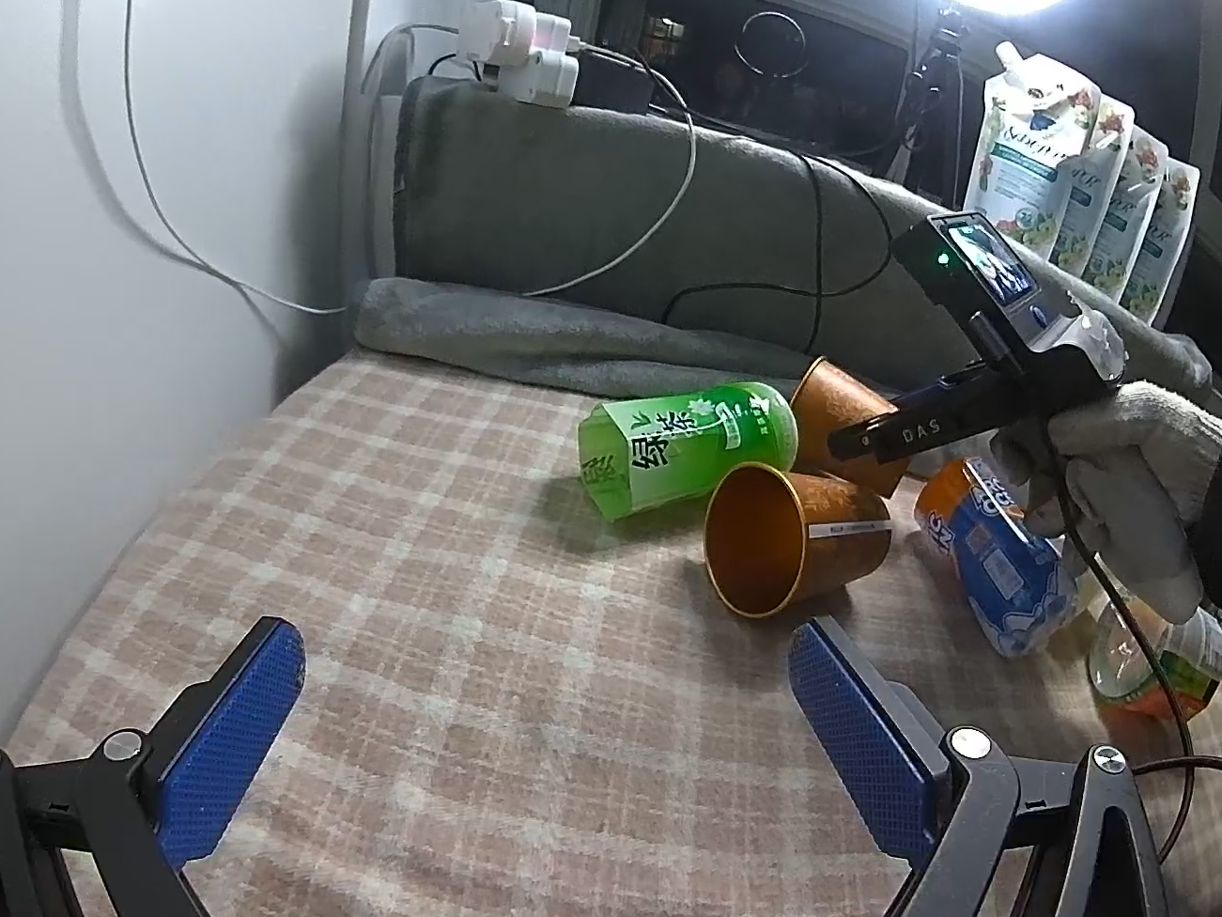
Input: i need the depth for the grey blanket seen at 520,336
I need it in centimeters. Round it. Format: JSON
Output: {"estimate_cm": 39}
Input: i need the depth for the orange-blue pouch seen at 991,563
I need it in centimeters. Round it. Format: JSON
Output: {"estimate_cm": 25}
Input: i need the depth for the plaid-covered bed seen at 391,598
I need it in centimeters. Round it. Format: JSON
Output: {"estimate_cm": 24}
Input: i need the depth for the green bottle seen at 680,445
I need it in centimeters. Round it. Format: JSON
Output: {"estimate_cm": 28}
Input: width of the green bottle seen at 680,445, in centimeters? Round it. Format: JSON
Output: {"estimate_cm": 5}
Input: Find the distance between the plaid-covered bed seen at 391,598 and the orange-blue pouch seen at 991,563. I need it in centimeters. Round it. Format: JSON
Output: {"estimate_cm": 32}
